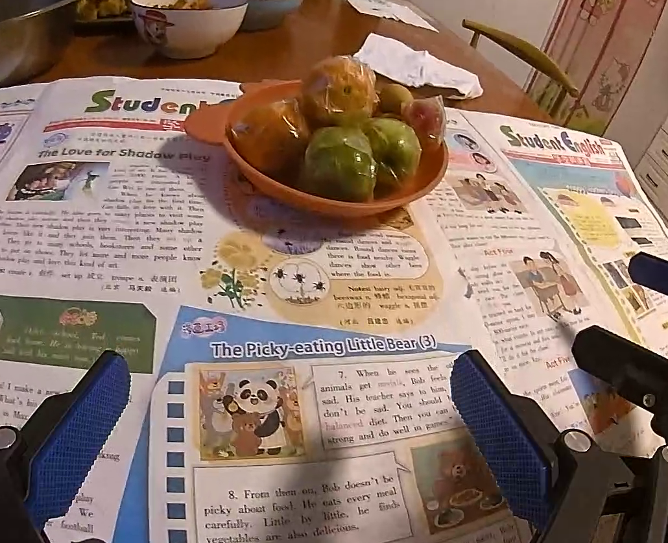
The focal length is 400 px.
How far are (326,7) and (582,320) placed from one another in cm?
61.7

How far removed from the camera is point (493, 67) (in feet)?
1.91

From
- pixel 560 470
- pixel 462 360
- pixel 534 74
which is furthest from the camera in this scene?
pixel 534 74

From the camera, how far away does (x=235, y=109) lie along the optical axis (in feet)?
0.75

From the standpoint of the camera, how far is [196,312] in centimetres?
16.1

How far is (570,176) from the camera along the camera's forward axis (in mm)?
361

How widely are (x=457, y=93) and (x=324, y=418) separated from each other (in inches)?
15.58

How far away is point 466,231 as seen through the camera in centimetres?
24.4

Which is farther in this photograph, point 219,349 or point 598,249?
point 598,249

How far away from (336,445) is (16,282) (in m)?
0.16

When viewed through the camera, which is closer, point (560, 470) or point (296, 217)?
point (560, 470)

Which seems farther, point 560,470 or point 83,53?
point 83,53

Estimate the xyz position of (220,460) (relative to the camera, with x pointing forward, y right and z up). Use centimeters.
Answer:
(12.5, -3.8, -6.7)

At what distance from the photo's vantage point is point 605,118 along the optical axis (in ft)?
6.08

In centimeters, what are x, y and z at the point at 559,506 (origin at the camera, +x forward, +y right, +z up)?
(5.3, 4.1, -4.2)

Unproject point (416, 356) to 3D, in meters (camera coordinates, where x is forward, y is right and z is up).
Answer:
(0.175, 0.037, -0.038)

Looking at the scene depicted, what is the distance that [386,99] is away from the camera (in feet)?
0.86

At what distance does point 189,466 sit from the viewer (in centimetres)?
12.1

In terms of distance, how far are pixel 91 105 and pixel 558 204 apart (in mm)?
385

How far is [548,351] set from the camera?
19.6 cm

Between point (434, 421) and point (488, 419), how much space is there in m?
0.07

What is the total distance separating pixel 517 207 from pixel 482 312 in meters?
0.13

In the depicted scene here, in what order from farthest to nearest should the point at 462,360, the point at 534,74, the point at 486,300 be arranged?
the point at 534,74, the point at 486,300, the point at 462,360
